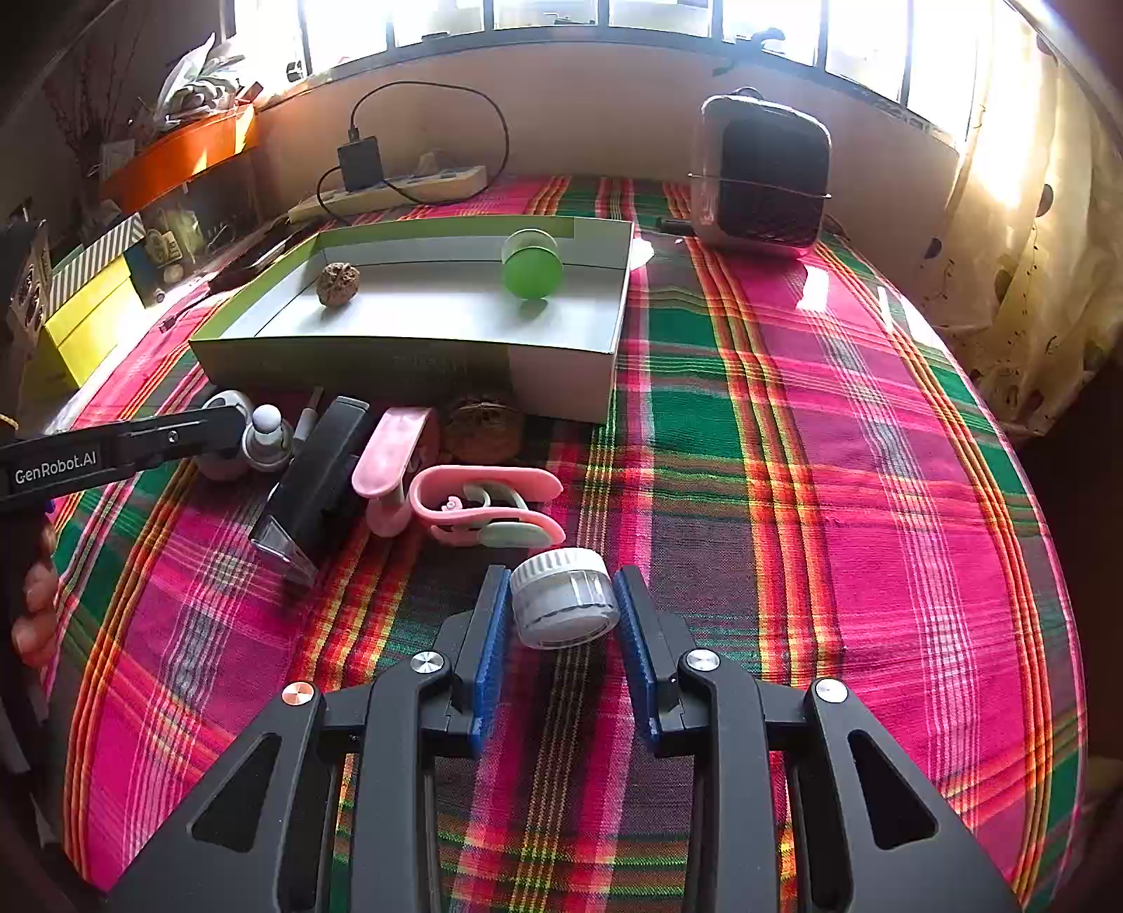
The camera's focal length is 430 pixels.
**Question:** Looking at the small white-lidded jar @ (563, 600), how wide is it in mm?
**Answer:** 25 mm

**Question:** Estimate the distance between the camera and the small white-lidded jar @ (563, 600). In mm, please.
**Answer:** 101 mm

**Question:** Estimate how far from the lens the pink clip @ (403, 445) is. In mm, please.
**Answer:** 135 mm

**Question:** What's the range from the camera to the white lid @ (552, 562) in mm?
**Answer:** 107 mm

